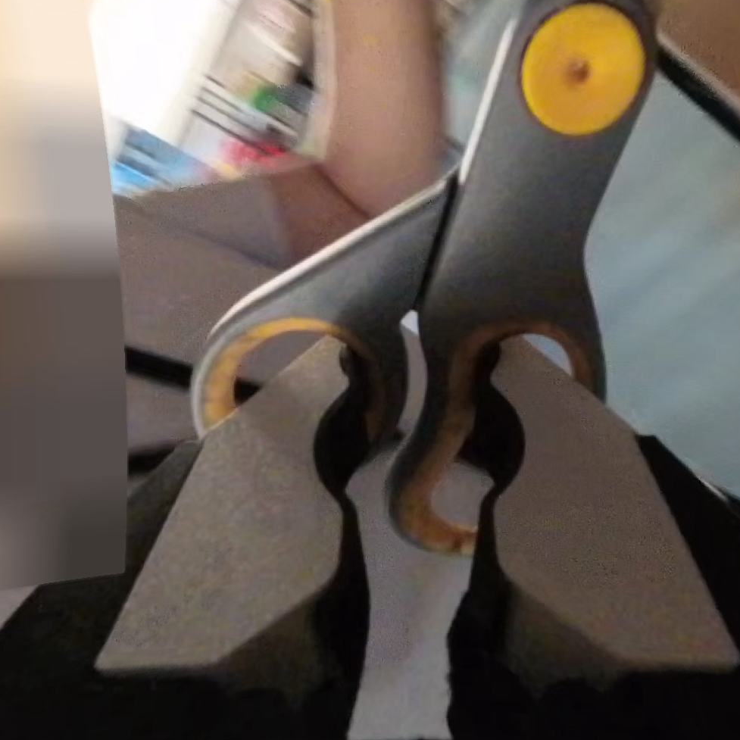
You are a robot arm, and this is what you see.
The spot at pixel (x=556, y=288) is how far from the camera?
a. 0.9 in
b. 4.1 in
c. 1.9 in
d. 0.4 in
b

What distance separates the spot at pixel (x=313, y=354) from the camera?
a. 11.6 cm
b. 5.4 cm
a

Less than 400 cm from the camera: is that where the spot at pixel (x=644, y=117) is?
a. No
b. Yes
b

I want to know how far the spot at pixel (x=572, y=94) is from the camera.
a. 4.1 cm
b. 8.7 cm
b

